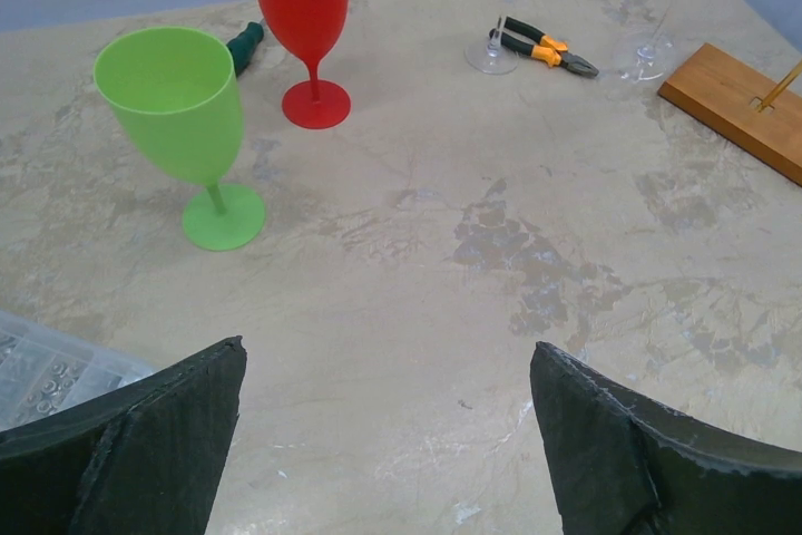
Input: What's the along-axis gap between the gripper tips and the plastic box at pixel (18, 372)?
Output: 8.6 cm
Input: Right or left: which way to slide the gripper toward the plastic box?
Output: left
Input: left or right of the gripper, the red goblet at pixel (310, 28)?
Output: left
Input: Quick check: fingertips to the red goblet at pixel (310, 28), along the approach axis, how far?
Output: 34.8 cm
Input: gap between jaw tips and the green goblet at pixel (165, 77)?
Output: 30.5 cm
